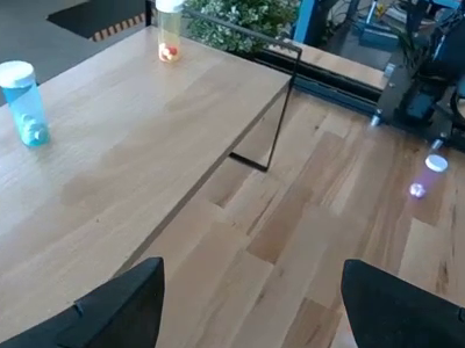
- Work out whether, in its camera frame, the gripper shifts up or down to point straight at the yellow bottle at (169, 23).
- Up
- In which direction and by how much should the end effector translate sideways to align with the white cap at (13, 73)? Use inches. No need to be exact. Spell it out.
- Six inches to the left
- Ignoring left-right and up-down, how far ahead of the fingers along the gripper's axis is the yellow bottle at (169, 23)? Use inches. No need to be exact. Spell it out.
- Thirteen inches
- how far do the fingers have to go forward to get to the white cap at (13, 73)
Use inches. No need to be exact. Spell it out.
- Seven inches
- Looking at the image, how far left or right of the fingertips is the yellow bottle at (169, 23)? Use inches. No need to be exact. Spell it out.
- Three inches to the left
